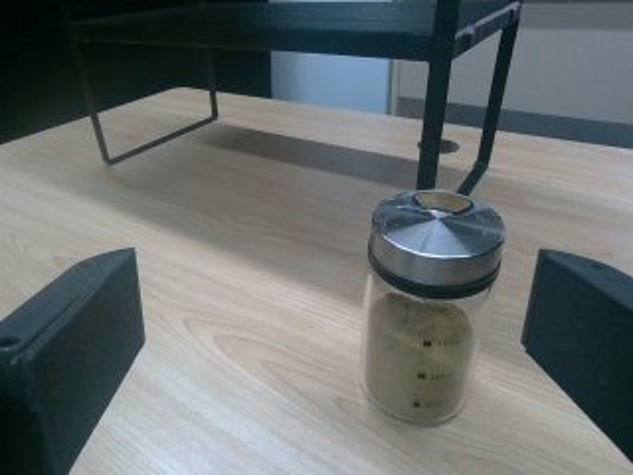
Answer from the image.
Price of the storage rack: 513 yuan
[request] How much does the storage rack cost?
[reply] The storage rack costs 513 yuan.
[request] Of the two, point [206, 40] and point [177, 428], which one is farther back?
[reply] Point [206, 40]
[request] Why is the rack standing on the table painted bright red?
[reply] It isn't red; it's black.
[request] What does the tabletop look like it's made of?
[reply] It looks like light-coloured wood or a wood-effect laminate.
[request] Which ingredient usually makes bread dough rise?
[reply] Yeast.
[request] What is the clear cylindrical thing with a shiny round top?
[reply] A glass shaker jar of powder.
